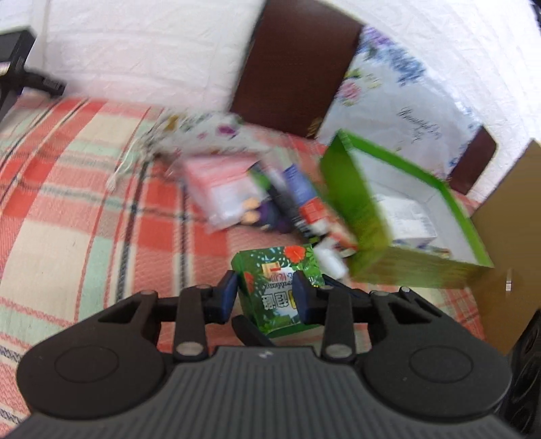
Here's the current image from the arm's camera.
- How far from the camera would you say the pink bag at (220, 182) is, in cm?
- approx. 23.0 centimeters
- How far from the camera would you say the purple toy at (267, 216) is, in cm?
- approx. 23.2 centimeters
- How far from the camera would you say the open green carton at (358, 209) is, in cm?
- approx. 26.0 centimeters
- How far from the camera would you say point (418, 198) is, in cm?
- approx. 44.2 centimeters
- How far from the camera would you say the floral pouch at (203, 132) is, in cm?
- approx. 24.4 centimeters
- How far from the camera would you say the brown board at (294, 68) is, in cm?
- approx. 35.6 centimeters
